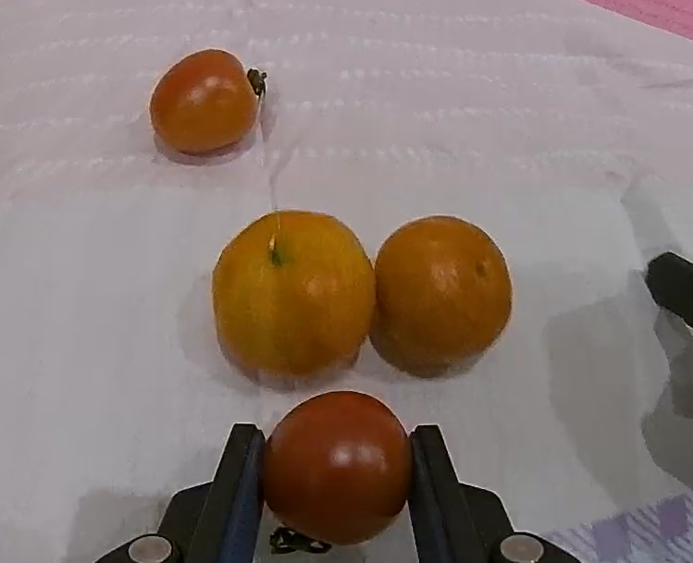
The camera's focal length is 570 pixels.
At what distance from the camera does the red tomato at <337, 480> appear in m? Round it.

0.10 m

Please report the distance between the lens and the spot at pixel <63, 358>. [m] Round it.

0.14 m

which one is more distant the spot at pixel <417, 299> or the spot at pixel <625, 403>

the spot at pixel <625, 403>

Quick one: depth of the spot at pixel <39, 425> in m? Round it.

0.13 m

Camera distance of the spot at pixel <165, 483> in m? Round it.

0.13 m

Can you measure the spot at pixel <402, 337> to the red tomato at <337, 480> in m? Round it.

0.05 m

